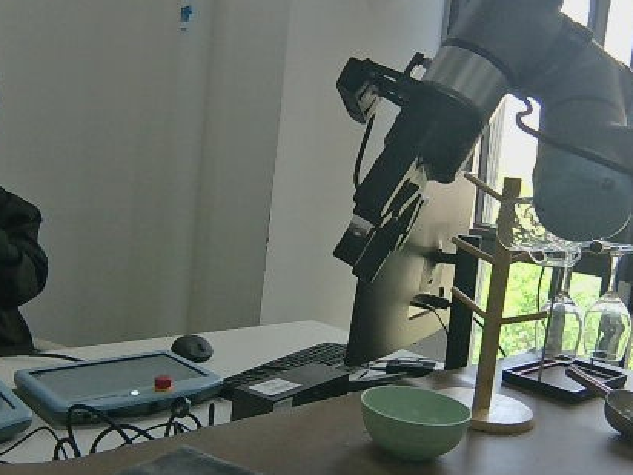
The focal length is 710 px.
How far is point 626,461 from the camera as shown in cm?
88.3

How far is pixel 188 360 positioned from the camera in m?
1.37

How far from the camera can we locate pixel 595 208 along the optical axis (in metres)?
0.57

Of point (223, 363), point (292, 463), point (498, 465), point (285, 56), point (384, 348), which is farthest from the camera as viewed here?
point (285, 56)

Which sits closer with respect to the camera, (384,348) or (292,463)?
(292,463)

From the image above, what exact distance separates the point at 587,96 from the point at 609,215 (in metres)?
0.11

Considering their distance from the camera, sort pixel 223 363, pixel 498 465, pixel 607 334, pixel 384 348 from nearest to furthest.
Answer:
pixel 498 465
pixel 384 348
pixel 607 334
pixel 223 363

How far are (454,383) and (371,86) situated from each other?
0.65 meters

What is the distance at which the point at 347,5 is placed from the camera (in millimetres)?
2667

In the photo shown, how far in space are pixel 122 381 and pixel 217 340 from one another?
0.44m

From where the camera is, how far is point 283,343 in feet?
5.54

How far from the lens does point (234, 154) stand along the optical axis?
2.60m

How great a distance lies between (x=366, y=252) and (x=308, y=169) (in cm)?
202.9

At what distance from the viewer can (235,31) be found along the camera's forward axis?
8.522ft

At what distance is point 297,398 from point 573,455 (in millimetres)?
439

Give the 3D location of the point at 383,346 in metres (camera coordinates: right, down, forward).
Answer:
(0.110, 0.180, 1.170)

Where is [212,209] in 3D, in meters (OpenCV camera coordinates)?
(-0.385, -0.102, 2.668)

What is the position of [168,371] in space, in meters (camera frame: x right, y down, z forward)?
(-0.268, 0.242, 1.290)

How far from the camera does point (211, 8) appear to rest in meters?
2.66

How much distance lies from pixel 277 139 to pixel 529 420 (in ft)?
5.51

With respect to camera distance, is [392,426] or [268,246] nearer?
[392,426]

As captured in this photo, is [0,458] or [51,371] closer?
[0,458]

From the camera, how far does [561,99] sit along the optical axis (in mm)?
611
